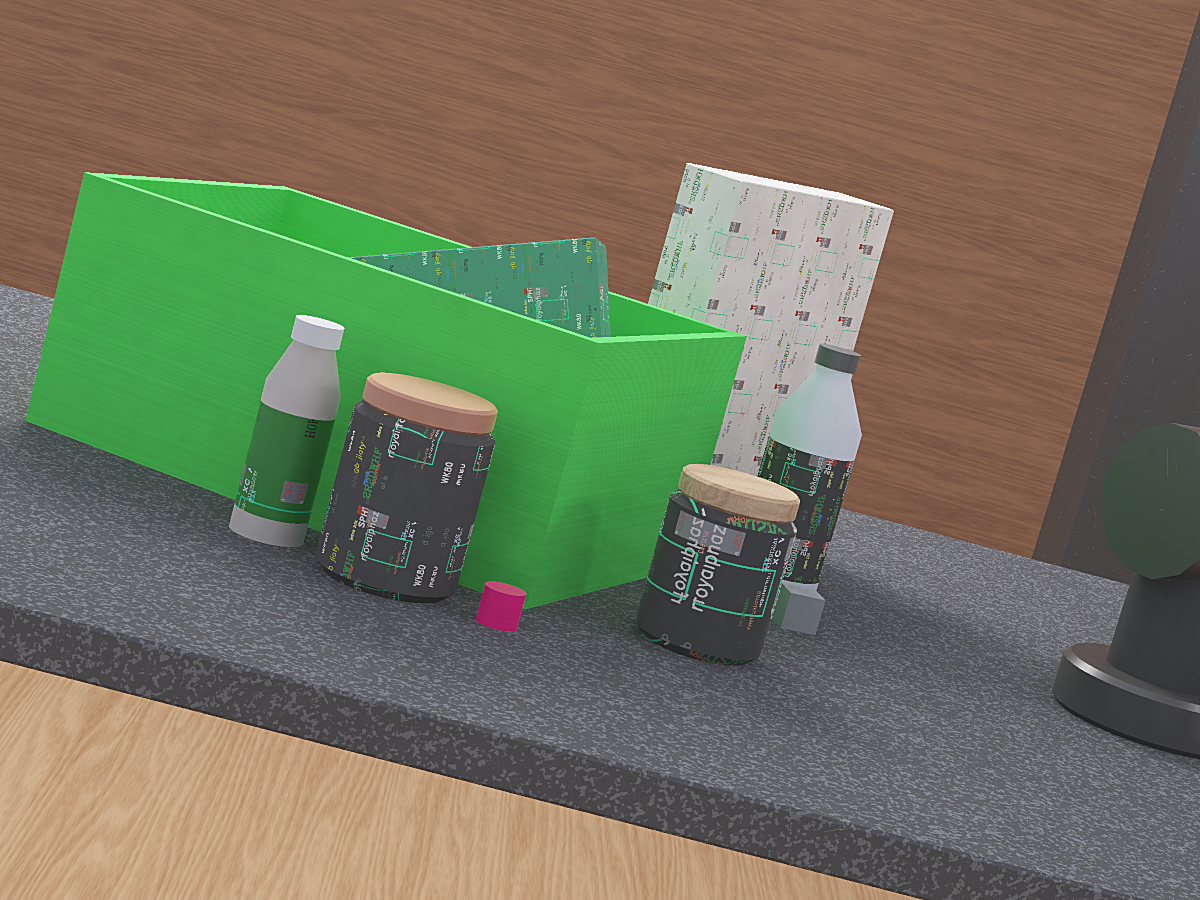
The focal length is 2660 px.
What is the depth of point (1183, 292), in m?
2.93
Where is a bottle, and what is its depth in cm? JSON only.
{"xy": [815, 457], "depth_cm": 182.9}
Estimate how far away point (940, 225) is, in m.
4.60
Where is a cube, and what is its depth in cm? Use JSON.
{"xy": [798, 609], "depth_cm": 176.5}
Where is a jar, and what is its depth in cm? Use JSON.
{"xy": [718, 565], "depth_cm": 160.2}
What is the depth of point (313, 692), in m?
1.35
